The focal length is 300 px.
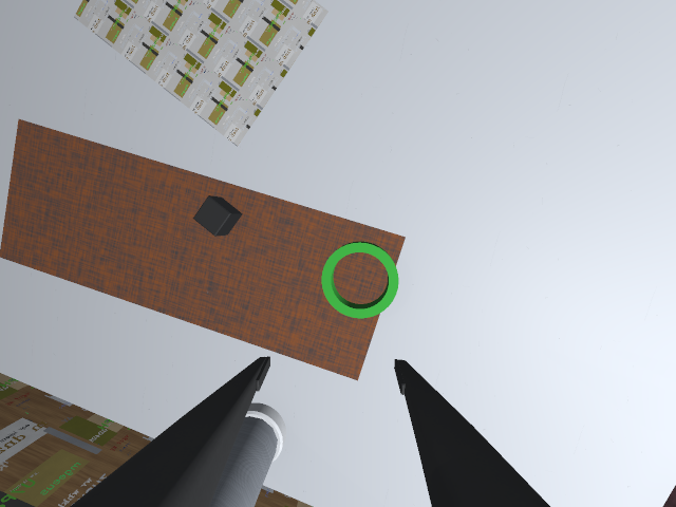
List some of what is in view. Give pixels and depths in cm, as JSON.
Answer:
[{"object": "cube", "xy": [218, 216], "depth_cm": 39.5}]

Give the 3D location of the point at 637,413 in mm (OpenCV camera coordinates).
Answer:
(399, 213, 404)

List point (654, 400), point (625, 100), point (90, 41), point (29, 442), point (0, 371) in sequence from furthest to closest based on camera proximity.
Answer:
1. point (29, 442)
2. point (0, 371)
3. point (90, 41)
4. point (654, 400)
5. point (625, 100)

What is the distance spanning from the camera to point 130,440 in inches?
23.92

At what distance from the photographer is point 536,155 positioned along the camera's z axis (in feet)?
1.254

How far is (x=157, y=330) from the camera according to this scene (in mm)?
468

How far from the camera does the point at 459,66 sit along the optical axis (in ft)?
1.248

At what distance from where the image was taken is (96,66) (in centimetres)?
43.2

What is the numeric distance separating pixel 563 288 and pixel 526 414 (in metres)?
0.182

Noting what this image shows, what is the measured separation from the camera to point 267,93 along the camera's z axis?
41.0cm

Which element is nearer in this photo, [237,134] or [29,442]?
[237,134]

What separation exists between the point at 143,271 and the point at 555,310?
0.586 meters

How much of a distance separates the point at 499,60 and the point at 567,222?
0.220 meters

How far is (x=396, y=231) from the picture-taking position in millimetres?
412

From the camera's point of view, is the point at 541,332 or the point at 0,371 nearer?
the point at 541,332

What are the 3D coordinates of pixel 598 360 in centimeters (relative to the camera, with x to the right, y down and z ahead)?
(34.5, 14.2, 40.2)

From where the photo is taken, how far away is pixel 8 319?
0.496 metres

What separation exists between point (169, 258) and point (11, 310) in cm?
29.8
